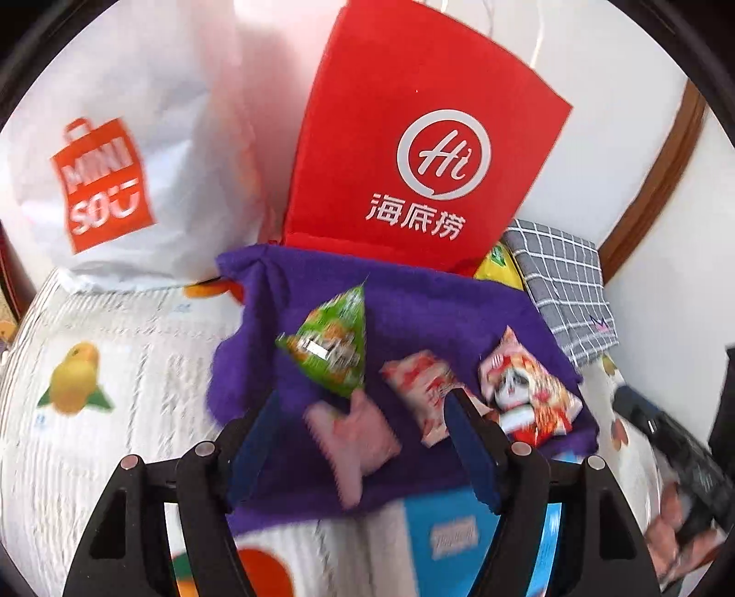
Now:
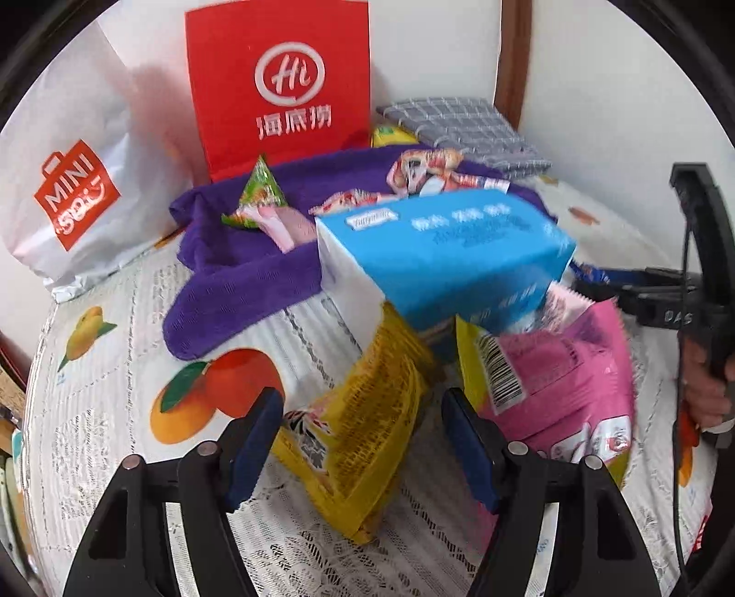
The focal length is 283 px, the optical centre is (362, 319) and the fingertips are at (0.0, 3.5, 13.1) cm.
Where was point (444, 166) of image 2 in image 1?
[547, 401]
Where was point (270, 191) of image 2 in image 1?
[352, 340]
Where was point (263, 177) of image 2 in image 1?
[352, 317]
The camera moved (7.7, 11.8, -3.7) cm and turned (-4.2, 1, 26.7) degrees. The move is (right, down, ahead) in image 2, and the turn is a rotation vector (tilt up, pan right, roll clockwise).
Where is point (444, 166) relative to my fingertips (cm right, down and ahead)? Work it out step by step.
Match in image 1: (547, 401)
Lens distortion: too large to triangulate
Depth by eye ≈ 22.0 cm
Right of the camera ≈ 7.4 cm
Down from the camera ≈ -13.8 cm
From the fingertips = (right, down, depth) - fingertips = (7.4, -13.8, 22.0) - (0.0, 3.5, 13.1) = (7.4, -17.3, 8.9) cm
Between the fingers? no
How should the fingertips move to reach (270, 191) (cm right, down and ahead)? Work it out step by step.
Match in image 1: (352, 340)
Lens distortion: too large to triangulate
Depth by eye ≈ 22.5 cm
Right of the camera ≈ -8.3 cm
Down from the camera ≈ -11.5 cm
From the fingertips = (right, down, depth) - fingertips = (-8.3, -11.5, 22.5) - (0.0, 3.5, 13.1) = (-8.3, -15.0, 9.4) cm
Between the fingers? no
